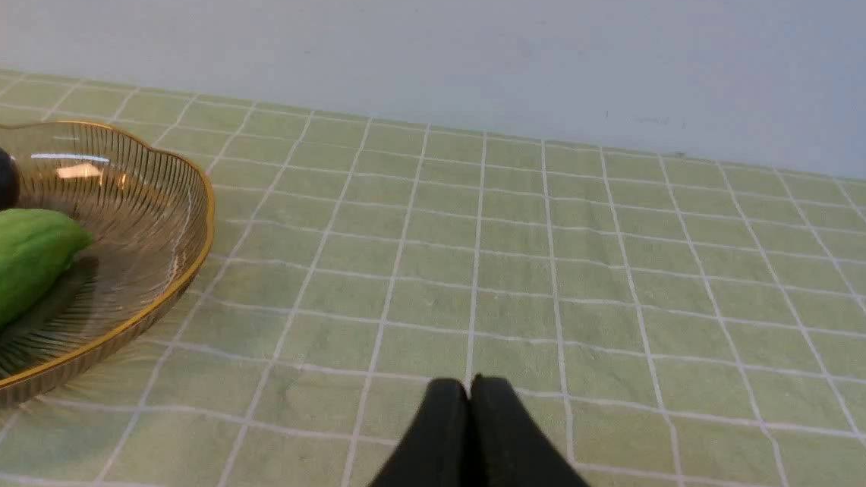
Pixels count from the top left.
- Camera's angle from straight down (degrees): 56°
